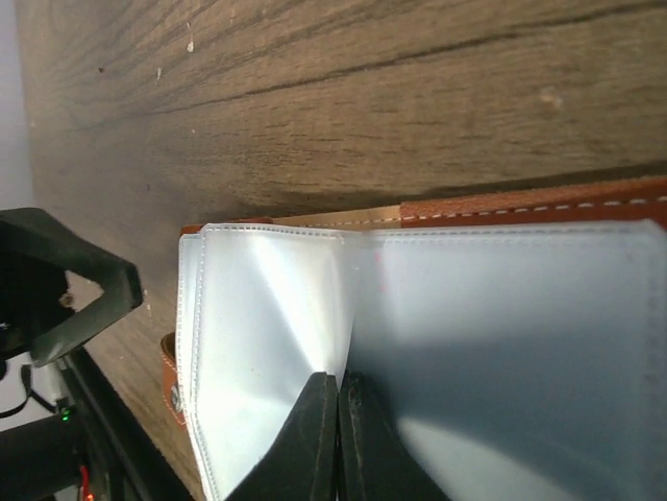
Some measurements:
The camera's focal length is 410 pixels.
**Question:** Estimate how far from the lens the surface at x=77, y=450 is. Give it in centimeters. Digits only.
**Answer:** 34.2

**Question:** Give me the depth of the surface at x=439, y=238. Give it in centimeters. Digits only.
**Answer:** 7.2

**Question:** Tell me the distance between the camera and the surface at x=47, y=78. Give it in centimeters. Digits only.
**Answer:** 37.1

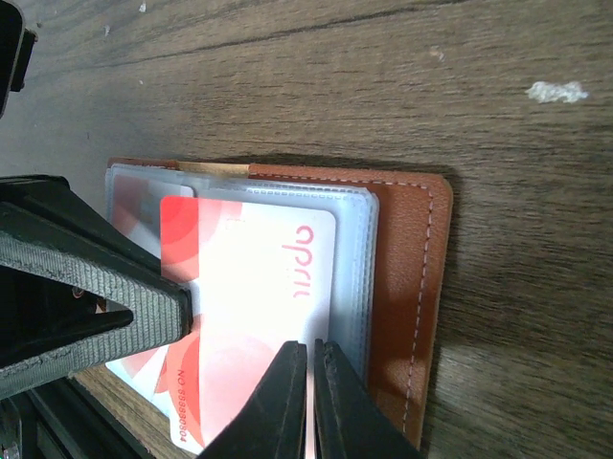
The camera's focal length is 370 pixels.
**Question:** Estimate how far from the lens the surface at x=434, y=157 is. Give it in centimeters. Digits only.
**Answer:** 8.5

**Question:** Give me the depth of the surface at x=16, y=66. Give it in centimeters. Digits only.
**Answer:** 12.6

**Question:** Tell me the distance between the camera and the surface at x=149, y=309. Give it in centimeters. Digits only.
**Answer:** 10.8

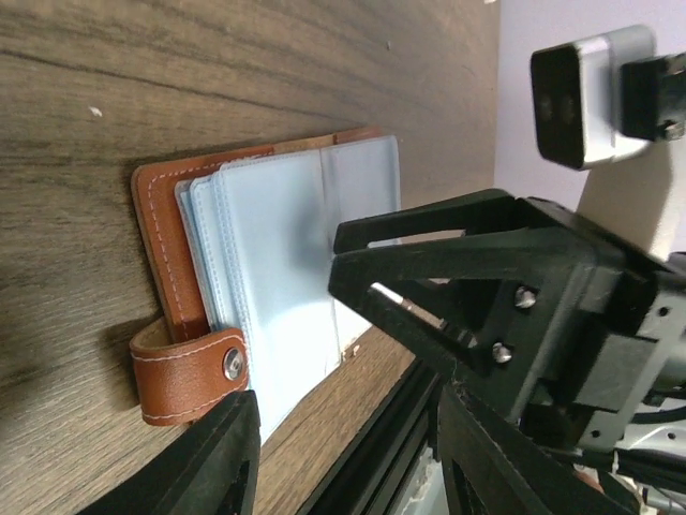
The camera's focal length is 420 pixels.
**Question:** Estimate how far from the lens the surface at x=264, y=407 is. Give it in centimeters. Digits only.
**Answer:** 14.6

**Question:** Give me the depth of the surface at x=269, y=405. Give it in centimeters. Digits only.
**Answer:** 14.8

**Question:** Tell me the distance between the camera and the surface at x=481, y=76. Give it in centimeters. Digits only.
**Answer:** 50.9

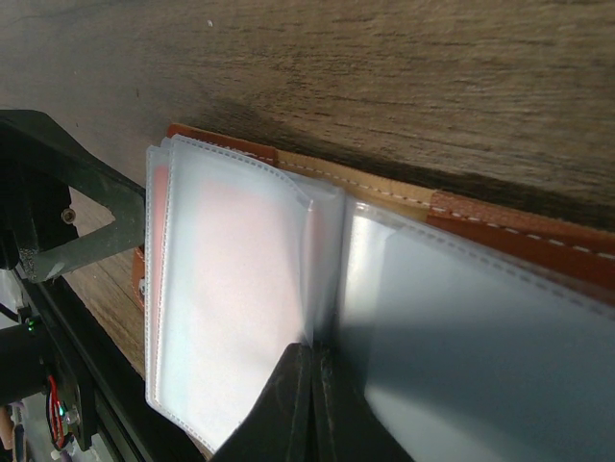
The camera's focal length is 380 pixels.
**Question:** Estimate how far from the lens the surface at x=305, y=152 is. Give it in centimeters. Digits only.
**Answer:** 9.4

**Question:** Give me the depth of the surface at x=86, y=80. Give it in centimeters. Digits only.
**Answer:** 19.5

**Question:** Tell me the distance between the camera and the surface at x=494, y=229. Give it in centimeters. Digits only.
**Answer:** 6.1

